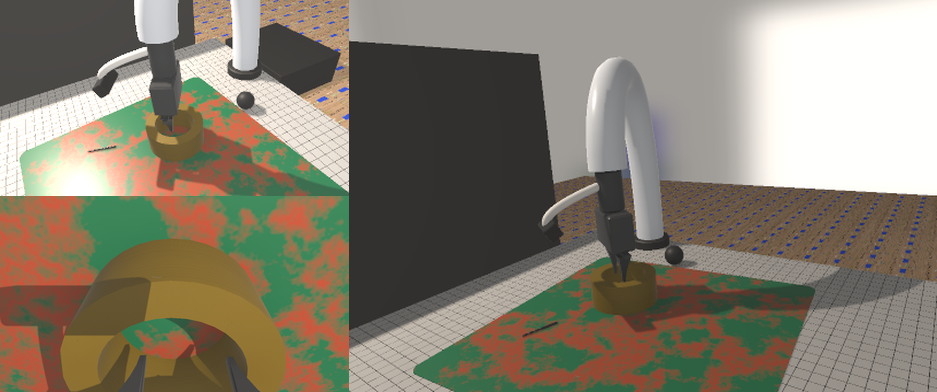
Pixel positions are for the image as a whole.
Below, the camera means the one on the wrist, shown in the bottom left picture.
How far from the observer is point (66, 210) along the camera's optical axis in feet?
0.43

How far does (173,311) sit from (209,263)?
0.098 ft

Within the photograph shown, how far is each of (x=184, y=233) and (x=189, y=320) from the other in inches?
2.38

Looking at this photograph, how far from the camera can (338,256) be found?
0.479 ft

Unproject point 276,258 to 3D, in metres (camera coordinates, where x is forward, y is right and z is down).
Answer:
(0.147, 0.059, -0.020)

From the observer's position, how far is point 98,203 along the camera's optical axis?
0.13 meters

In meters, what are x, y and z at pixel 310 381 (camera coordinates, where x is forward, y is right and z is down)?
(0.203, 0.108, 0.069)

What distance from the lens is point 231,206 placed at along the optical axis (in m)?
0.13

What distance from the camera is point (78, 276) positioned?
153 mm

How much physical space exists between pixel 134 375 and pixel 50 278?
8.2 cm

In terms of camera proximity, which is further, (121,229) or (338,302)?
(338,302)

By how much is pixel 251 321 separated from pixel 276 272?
5.5 cm

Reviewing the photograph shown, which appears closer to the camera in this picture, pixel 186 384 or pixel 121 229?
pixel 121 229

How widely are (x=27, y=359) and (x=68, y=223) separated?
4.67 inches

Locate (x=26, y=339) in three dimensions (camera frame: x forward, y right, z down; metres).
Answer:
(0.181, -0.107, 0.033)

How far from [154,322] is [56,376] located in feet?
0.33

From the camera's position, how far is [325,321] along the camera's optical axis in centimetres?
17.1

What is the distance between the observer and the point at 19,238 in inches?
5.49

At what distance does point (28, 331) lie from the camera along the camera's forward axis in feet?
0.58

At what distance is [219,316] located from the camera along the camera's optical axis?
0.11 metres
